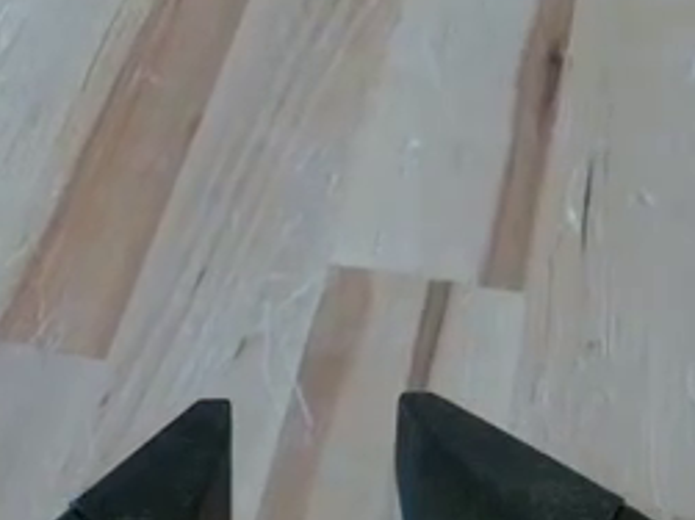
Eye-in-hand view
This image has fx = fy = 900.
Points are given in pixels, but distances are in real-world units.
pixel 159,23 to pixel 286,394 straight line	4.9 inches
pixel 236,427 depth estimate	7.4 inches
viewer distance to pixel 524,103	8.9 inches
which nearer pixel 413,455 or pixel 485,513	pixel 485,513
pixel 23,125 distance to camera	9.5 inches
